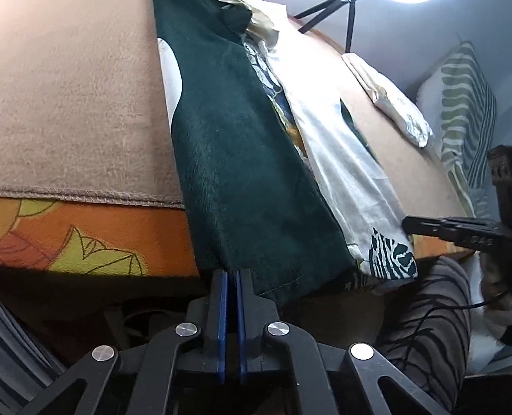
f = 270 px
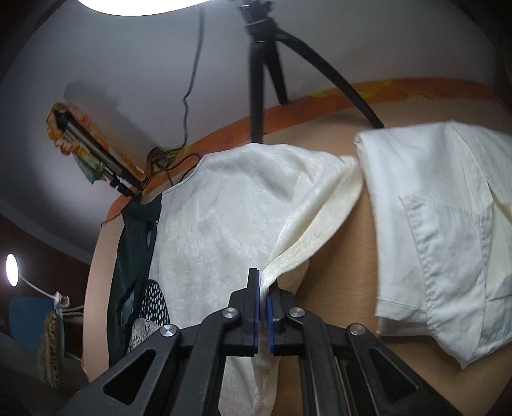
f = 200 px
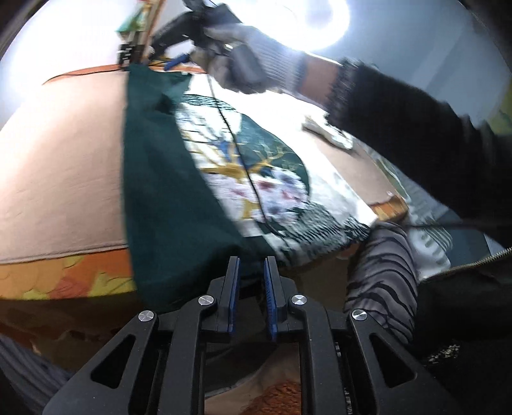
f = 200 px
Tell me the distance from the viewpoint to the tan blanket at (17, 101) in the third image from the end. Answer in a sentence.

The scene depth at the tan blanket at (17, 101) in the third image from the end is 10.8 cm.

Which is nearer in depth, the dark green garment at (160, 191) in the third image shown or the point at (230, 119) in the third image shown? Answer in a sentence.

Out of the dark green garment at (160, 191) in the third image shown and the point at (230, 119) in the third image shown, closest to the camera is the dark green garment at (160, 191) in the third image shown.

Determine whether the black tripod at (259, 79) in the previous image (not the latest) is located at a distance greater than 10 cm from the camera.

Yep

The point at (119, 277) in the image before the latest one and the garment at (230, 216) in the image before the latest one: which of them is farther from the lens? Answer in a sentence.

Between the point at (119, 277) in the image before the latest one and the garment at (230, 216) in the image before the latest one, the greater distance from the camera belongs to the point at (119, 277) in the image before the latest one.

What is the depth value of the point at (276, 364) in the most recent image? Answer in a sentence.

The distance from the camera to the point at (276, 364) in the most recent image is 28.0 cm.

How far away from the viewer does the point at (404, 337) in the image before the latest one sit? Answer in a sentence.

The camera sees the point at (404, 337) in the image before the latest one at a depth of 10.3 cm.

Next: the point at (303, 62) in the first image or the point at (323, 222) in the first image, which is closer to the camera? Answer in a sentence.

Of the point at (303, 62) in the first image and the point at (323, 222) in the first image, nearest the camera position is the point at (323, 222) in the first image.

